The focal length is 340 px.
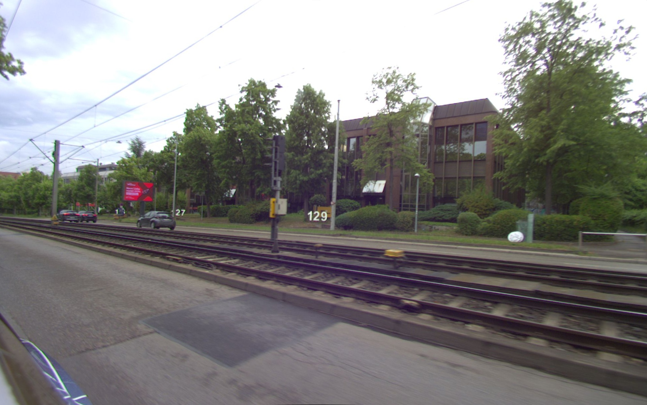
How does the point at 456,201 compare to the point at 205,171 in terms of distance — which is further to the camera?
the point at 205,171

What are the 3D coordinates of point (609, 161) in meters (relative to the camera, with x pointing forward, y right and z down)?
(21.21, 18.37, -2.42)

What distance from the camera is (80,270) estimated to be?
26.2ft

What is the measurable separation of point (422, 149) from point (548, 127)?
14.0 m

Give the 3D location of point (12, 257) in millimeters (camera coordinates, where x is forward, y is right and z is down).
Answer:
(9995, -9087, 1614)

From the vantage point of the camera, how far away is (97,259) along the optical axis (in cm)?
960

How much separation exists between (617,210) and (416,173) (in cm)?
1279

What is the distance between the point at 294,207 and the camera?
5539 cm

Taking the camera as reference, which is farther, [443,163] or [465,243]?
[443,163]

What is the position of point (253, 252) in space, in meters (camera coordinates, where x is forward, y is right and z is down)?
(10.94, -2.13, 1.61)

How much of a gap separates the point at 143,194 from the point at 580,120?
49555 millimetres

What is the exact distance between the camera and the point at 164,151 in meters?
49.8

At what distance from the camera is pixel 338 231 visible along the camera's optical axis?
2503 cm

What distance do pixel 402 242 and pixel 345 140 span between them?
16262 millimetres

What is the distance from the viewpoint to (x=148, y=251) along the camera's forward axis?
36.3 ft

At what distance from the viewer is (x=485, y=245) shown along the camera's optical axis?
16.3 meters

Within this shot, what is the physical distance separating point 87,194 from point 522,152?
2786 inches

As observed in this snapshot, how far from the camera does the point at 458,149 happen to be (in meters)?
30.2

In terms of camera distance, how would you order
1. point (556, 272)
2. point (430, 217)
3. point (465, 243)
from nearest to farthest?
1. point (556, 272)
2. point (465, 243)
3. point (430, 217)

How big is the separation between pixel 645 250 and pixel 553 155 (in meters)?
6.39

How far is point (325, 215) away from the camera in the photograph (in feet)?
110

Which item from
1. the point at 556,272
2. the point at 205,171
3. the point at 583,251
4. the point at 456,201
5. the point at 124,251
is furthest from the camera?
the point at 205,171

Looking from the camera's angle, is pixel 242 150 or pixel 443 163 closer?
pixel 443 163
